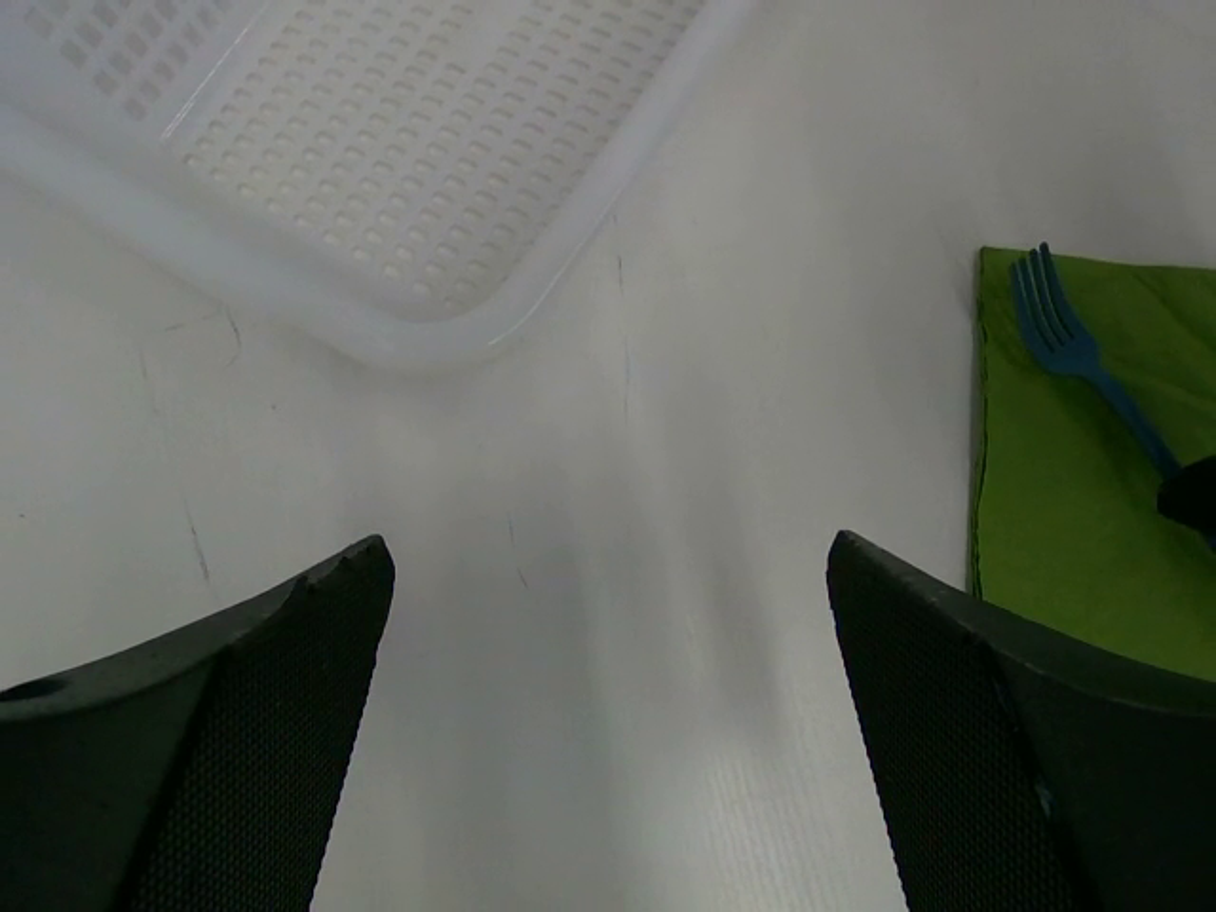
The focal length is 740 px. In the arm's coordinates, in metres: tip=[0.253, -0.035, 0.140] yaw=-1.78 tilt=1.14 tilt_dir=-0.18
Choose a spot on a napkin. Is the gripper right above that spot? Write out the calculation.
Napkin: pixel (1083, 551)
Where the gripper would land: (627, 591)
Offset right in the image ≈ 0.165 m
Offset up in the image ≈ 0.012 m
Image right, in the arm's axes = (cos(yaw), sin(yaw)) = (cos(-1.78), sin(-1.78)) = (-0.208, -0.978)
Image up, in the arm's axes = (-sin(yaw), cos(yaw)) = (0.978, -0.208)
Move = offset right · image right + offset up · image up = 0.165 · (-0.208, -0.978) + 0.012 · (0.978, -0.208) = (-0.023, -0.164) m
Goal = tip + move = (0.253, -0.035) + (-0.023, -0.164) = (0.230, -0.199) m
Distance to move = √((-0.023)² + (-0.164)²) = 0.166 m
Lined up (within 0.02 m)? 0.166 ≥ 0.02, so no
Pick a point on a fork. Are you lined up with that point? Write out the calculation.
Fork: pixel (1083, 363)
Where the gripper would land: (627, 591)
Offset right in the image ≈ 0.169 m
Offset up in the image ≈ 0.079 m
Image right, in the arm's axes = (cos(yaw), sin(yaw)) = (cos(-1.78), sin(-1.78)) = (-0.208, -0.978)
Image up, in the arm's axes = (-sin(yaw), cos(yaw)) = (0.978, -0.208)
Move = offset right · image right + offset up · image up = 0.169 · (-0.208, -0.978) + 0.079 · (0.978, -0.208) = (0.042, -0.182) m
Goal = tip + move = (0.253, -0.035) + (0.042, -0.182) = (0.295, -0.217) m
Distance to move = √(0.042² + (-0.182)²) = 0.187 m
Lined up (within 0.02 m)? 0.187 ≥ 0.02, so no
